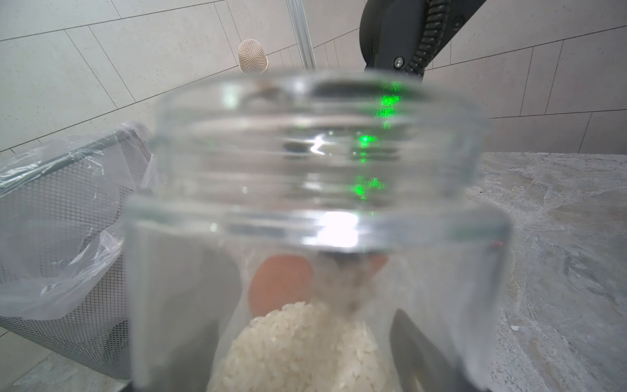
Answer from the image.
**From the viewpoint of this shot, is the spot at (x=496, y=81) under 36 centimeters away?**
No

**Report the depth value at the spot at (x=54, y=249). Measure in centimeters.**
About 19.5 centimeters

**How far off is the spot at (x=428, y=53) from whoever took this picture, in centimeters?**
About 15.3 centimeters

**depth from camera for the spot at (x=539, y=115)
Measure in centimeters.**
About 46.1 centimeters

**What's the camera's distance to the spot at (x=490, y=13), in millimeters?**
About 441 millimeters

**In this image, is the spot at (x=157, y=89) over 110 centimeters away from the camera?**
No

